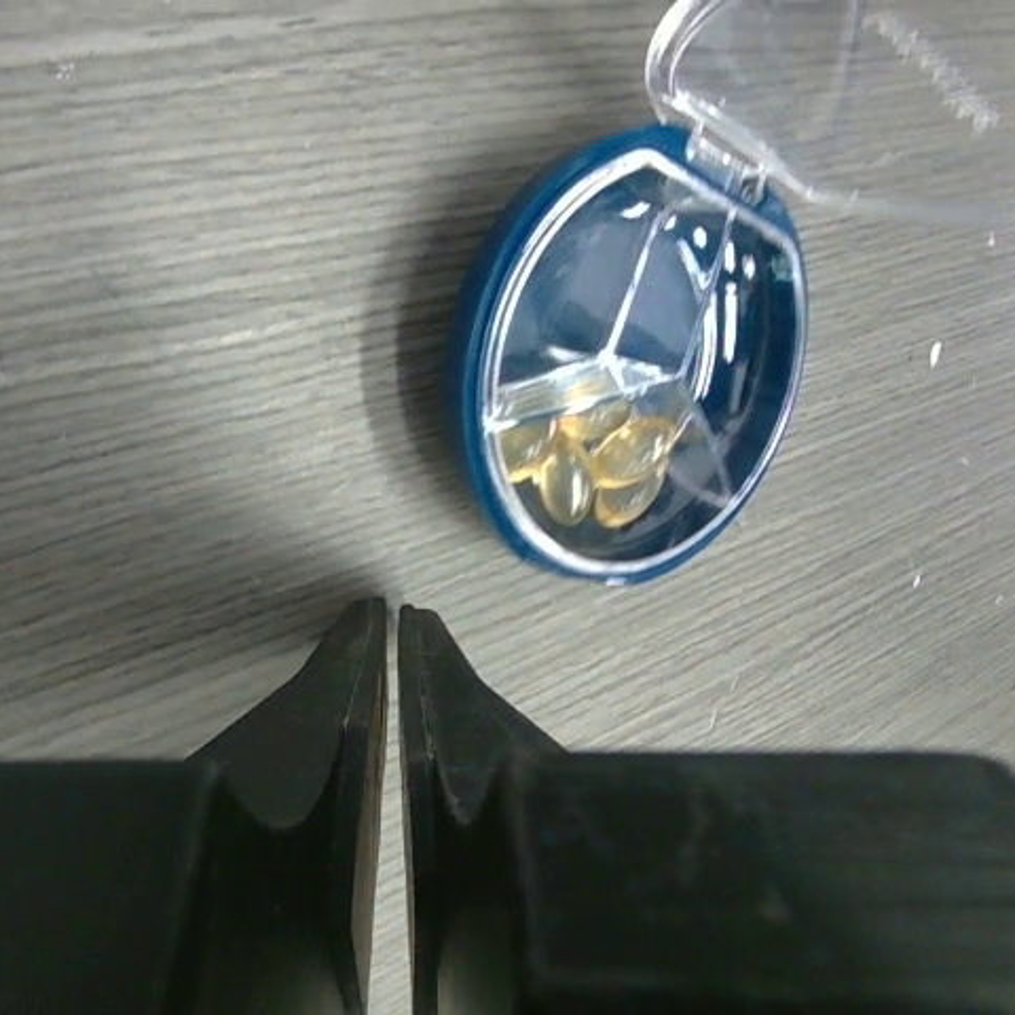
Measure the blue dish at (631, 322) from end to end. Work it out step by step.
Physical size ≈ 6.8 cm
Edge pixels: (524, 558), (715, 176)
Size in pixels = sqrt((715 - 524)^2 + (558 - 176)^2) = 427 px
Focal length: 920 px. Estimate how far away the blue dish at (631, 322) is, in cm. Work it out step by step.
Distance from the camera = focal length * physical size / size in pixels = 920 * 6.8 / 427 = 14.7 cm
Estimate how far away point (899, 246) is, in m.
0.20
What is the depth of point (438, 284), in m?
0.14
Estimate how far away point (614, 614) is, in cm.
18.3
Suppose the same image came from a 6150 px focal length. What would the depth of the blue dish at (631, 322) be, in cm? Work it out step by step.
Distance from the camera = focal length * physical size / size in pixels = 6150 * 6.8 / 427 = 97.9 cm
